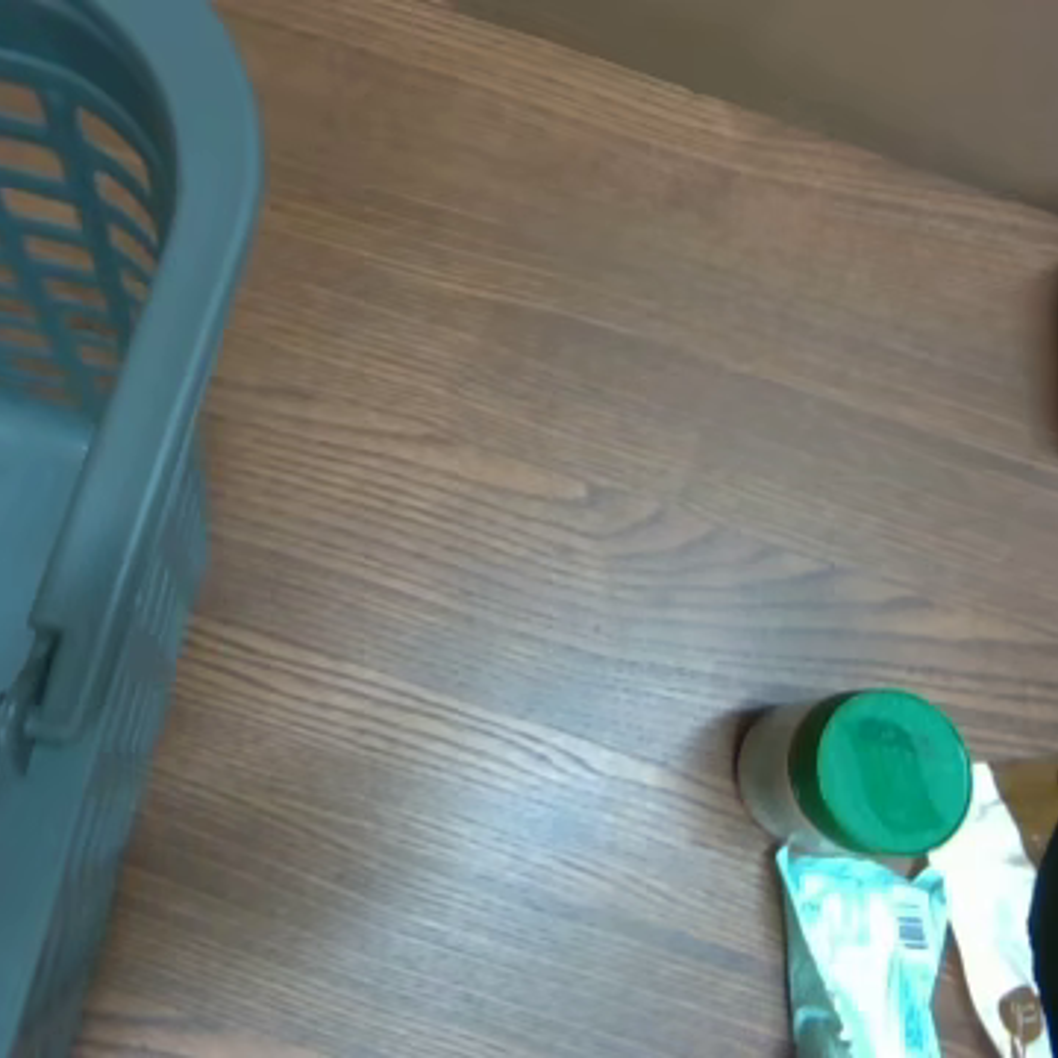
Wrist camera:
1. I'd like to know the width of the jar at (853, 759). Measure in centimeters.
6.1cm
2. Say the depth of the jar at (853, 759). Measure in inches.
The jar at (853, 759) sits about 14.8in away.
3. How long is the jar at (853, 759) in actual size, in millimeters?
It's 97mm long.
